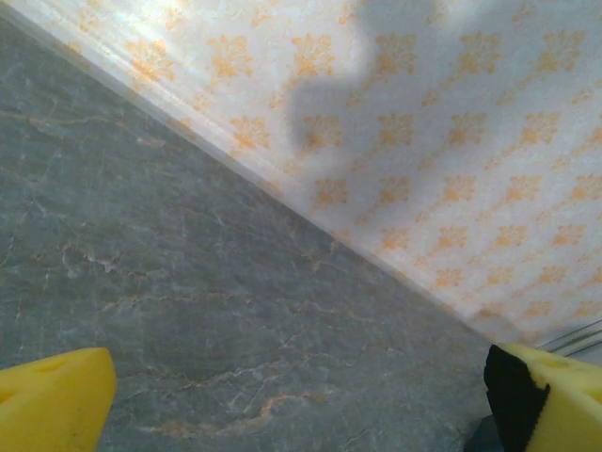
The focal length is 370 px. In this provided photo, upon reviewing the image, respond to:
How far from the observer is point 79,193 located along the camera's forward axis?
296mm

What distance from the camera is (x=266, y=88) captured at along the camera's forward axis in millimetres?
448

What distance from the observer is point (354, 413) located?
35.0 cm

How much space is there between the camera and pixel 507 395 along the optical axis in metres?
0.084

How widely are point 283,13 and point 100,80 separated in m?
0.215

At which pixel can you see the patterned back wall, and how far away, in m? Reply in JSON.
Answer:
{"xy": [451, 141], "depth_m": 0.493}

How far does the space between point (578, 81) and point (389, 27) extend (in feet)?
0.793

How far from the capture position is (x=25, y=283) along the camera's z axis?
0.751 feet

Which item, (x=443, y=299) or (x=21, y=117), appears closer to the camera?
(x=21, y=117)

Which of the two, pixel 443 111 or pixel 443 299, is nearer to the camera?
pixel 443 111

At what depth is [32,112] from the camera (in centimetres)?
31.3

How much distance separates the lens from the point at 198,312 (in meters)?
0.303

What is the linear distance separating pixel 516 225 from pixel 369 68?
35.6cm

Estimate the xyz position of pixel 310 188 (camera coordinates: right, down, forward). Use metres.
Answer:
(0.021, -0.055, 0.538)

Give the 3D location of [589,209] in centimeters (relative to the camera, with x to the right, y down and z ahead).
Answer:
(45.1, -2.7, 56.4)

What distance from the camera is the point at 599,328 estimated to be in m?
0.727

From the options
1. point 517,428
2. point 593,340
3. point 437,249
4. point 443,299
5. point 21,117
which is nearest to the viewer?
point 517,428

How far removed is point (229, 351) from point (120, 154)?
21.2cm
